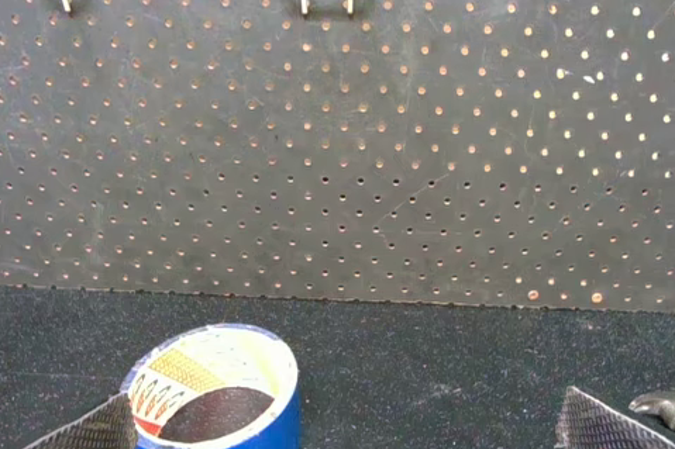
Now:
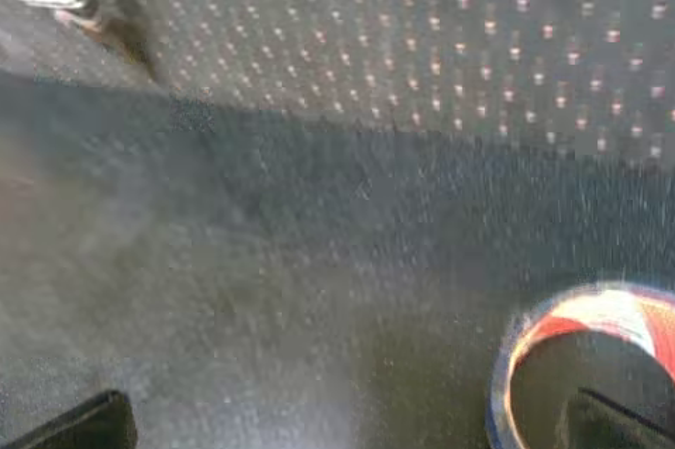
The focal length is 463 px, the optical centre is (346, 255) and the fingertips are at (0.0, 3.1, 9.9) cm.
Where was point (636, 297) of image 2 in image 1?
[230, 328]
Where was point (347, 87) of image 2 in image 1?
[72, 259]
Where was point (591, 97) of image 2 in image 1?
[229, 252]
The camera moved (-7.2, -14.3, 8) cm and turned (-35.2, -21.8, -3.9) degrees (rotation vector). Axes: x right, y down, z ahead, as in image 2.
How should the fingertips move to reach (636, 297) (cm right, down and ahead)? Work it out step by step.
In image 1: (230, 328)
Lens distortion: small
With the camera's turn undone = (230, 328) rotated by (35.2, 21.8, 3.9) degrees = (418, 22)
Disparity in y = 22 − 297 = -275 px
Pixels from centre = 22 − 255 = -233 px
Depth = (focal length × move down − pixels from centre × move ahead) ÷ disparity = (463 × (-14.3) − (-233) × 8) ÷ (-275) = (-6620.9 − (-1864)) ÷ (-275) = -4756.9 ÷ (-275) = 17.3 cm
Right of the camera = (x − centre x) × depth ÷ focal length = (636 − 346) × 17.3 ÷ 463 = 10.8 cm
Down from the camera = (y − centre y) × depth ÷ focal length = (297 − 255) × 17.3 ÷ 463 = 1.6 cm
Offset = (right, down, depth) − fingertips = (10.8, 1.6, 17.3) − (0.0, 3.1, 9.9) = (10.8, -1.5, 7.4) cm
If I closed now, would that point be between the fingertips? no
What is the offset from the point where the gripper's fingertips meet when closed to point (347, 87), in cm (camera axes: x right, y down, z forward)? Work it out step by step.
In image 1: (72, 259)
Lens distortion: small
With the camera's turn undone = (72, 259) rotated by (35.2, 21.8, 3.9) degrees = (258, -60)
Disparity in y = -60 − 87 = -147 px
Pixels from centre = -60 − 255 = -315 px
Depth = (focal length × move down − pixels from centre × move ahead) ÷ disparity = (463 × (-14.3) − (-315) × 8) ÷ (-147) = (-6620.9 − (-2520)) ÷ (-147) = -4100.9 ÷ (-147) = 27.9 cm
Right of the camera = (x − centre x) × depth ÷ focal length = (347 − 346) × 27.9 ÷ 463 = 0.1 cm
Down from the camera = (y − centre y) × depth ÷ focal length = (87 − 255) × 27.9 ÷ 463 = -10.1 cm
Offset = (right, down, depth) − fingertips = (0.1, -10.1, 27.9) − (0.0, 3.1, 9.9) = (0.1, -13.2, 18.0) cm
If I closed now, would that point be between the fingertips? no
